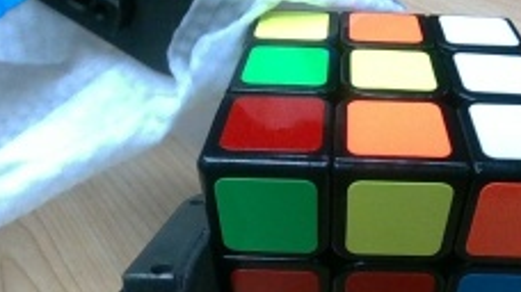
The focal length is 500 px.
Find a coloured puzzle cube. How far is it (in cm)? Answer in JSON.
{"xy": [401, 167], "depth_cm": 6.9}
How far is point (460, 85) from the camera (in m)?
0.08
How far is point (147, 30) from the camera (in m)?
0.10
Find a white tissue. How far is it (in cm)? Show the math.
Location: (44, 106)
Opposite edges: (42, 6), (127, 157)
Size in pixels = sqrt((127 - 42)^2 + (157 - 6)^2) = 173 px
True size ≈ 3.5 cm
Distance = focal length * true size / size in pixels = 500 * 3.5 / 173 = 10.1 cm
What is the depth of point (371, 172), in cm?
6.9
